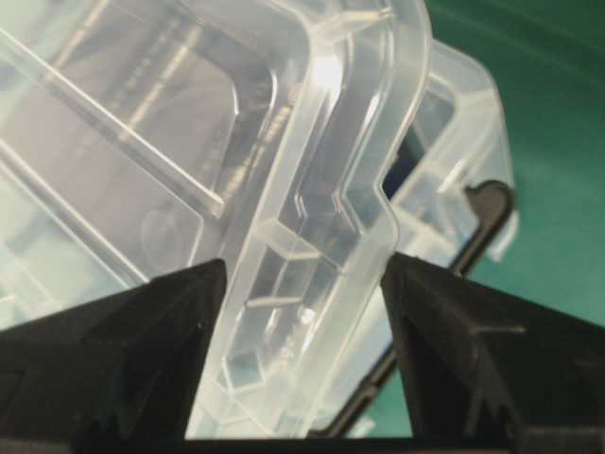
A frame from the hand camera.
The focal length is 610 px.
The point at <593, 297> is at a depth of 28.4 cm.
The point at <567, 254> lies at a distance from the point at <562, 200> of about 2.7 cm.
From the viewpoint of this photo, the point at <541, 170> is 30.7 cm away.
